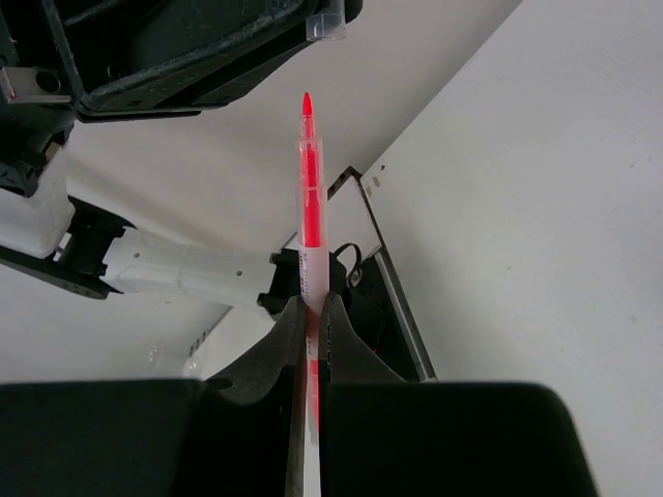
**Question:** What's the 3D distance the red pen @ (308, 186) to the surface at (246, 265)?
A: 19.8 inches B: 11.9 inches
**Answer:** B

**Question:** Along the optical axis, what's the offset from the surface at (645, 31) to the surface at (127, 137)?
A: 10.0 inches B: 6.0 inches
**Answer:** A

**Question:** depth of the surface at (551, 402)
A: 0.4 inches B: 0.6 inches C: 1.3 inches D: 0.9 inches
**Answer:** C

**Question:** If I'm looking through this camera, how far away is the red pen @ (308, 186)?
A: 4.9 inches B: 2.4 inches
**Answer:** A

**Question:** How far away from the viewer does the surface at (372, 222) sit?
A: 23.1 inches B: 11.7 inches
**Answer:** A

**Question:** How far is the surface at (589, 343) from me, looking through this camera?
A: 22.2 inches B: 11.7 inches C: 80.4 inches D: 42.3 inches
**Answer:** B

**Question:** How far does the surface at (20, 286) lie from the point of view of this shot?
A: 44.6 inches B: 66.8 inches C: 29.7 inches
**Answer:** C

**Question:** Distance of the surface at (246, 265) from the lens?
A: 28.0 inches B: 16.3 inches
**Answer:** B

